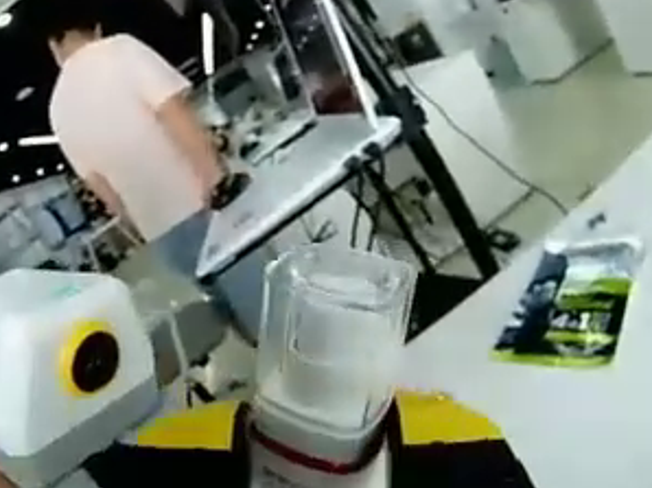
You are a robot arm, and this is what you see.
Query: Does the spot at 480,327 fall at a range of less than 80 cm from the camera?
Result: yes
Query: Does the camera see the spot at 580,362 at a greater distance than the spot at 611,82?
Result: no
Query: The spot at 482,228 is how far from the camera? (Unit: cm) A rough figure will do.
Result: 207 cm
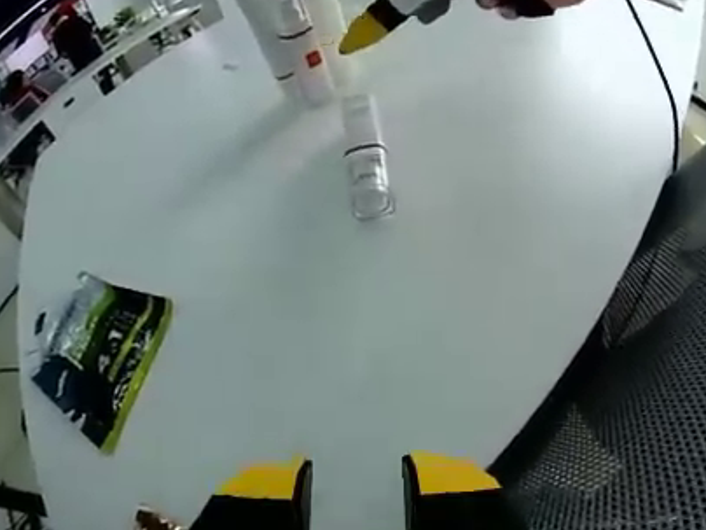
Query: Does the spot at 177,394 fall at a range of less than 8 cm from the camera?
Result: no
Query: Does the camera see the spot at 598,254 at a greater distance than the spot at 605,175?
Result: no
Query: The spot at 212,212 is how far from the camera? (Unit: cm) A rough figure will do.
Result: 28 cm
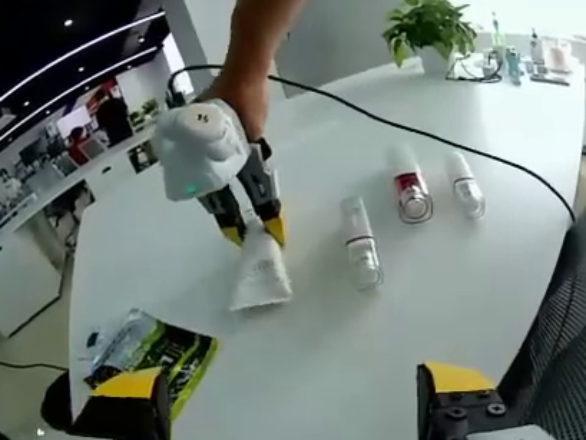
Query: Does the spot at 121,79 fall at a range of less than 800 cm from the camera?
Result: yes
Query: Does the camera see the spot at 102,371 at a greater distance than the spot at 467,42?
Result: no
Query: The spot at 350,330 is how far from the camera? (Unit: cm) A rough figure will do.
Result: 23 cm
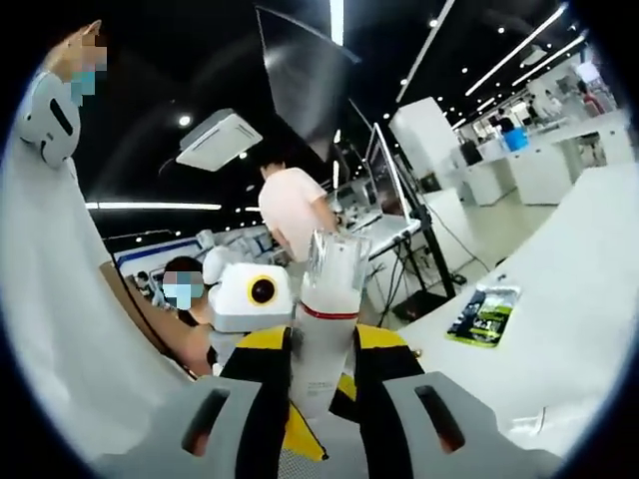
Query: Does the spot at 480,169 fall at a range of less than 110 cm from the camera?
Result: no
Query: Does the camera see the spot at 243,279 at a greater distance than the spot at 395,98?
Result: no
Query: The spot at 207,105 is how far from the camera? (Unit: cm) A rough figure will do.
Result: 176 cm
